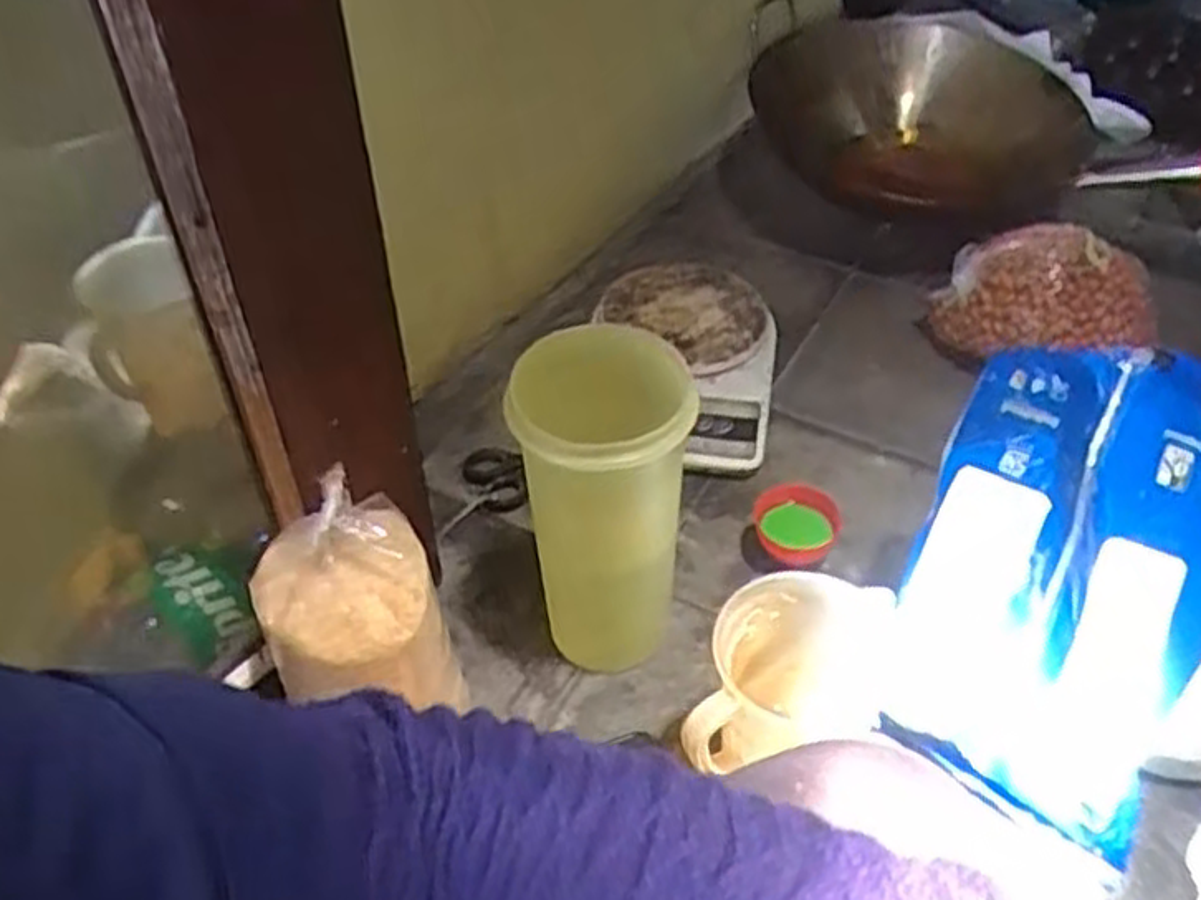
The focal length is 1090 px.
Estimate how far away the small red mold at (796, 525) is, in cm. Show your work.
Endpoints: (752, 524), (841, 524)
Actual span ≈ 6.0 cm
Span in the image = 841 - 752 = 89 px
Distance = focal length * actual span / span in the image = 1090 * 6.0 / 89 = 73.5 cm
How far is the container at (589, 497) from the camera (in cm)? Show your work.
Endpoints: (576, 324), (649, 657)
Actual span ≈ 19.4 cm
Span in the image = sqrt((649 - 576)^2 + (657 - 324)^2) = 341 px
Distance = focal length * actual span / span in the image = 1090 * 19.4 / 341 = 62.0 cm
